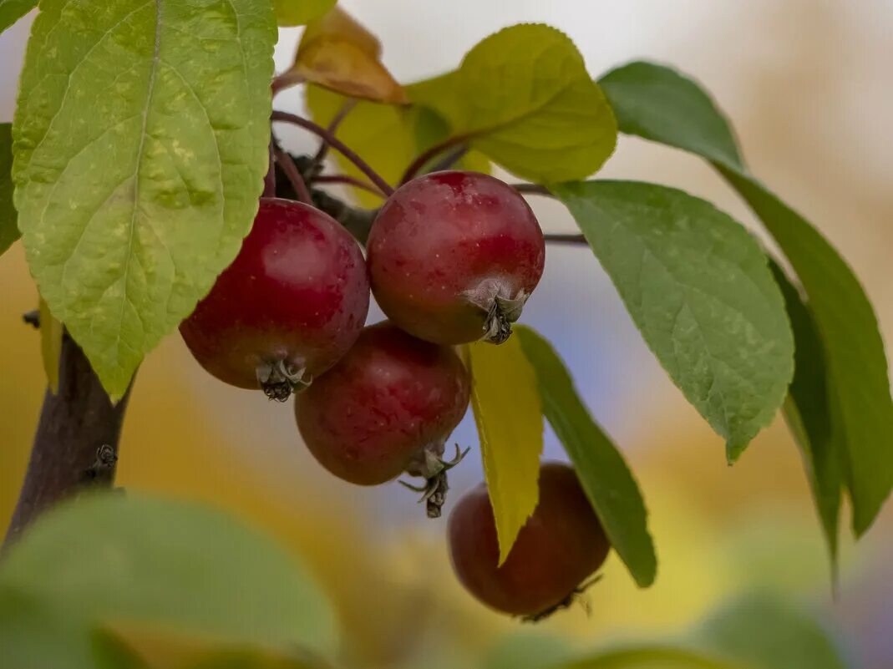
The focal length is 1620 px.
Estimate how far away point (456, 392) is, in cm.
25.9
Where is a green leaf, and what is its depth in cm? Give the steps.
Position in the image: (814, 413)
Edges: (777, 266), (836, 570)
Span in the image = sqrt((836 - 777)**2 + (570 - 266)**2) = 310 px
Physical span ~ 6.2 cm
Distance from the camera = focal length * physical span / span in the image = 1620 * 6.2 / 310 = 32.4 cm
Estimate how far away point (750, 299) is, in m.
0.270
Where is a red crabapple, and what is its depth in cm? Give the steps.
Position in the image: (281, 302)
Edges: (228, 382), (337, 223)
Span in the image = sqrt((337 - 228)**2 + (382 - 223)**2) = 193 px
Physical span ~ 2.8 cm
Distance from the camera = focal length * physical span / span in the image = 1620 * 2.8 / 193 = 23.5 cm
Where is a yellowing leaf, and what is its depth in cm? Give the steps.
Position in the image: (508, 433)
Edges: (501, 344), (504, 560)
Span in the image = sqrt((504 - 501)**2 + (560 - 344)**2) = 216 px
Physical span ~ 3.7 cm
Distance from the camera = focal length * physical span / span in the image = 1620 * 3.7 / 216 = 27.8 cm
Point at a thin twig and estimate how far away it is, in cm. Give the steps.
Position in the image: (336, 146)
Edges: (275, 111), (393, 189)
Span in the image = sqrt((393 - 275)**2 + (189 - 111)**2) = 141 px
Physical span ~ 2.4 cm
Distance from the camera = focal length * physical span / span in the image = 1620 * 2.4 / 141 = 27.6 cm
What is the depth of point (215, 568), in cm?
16.5
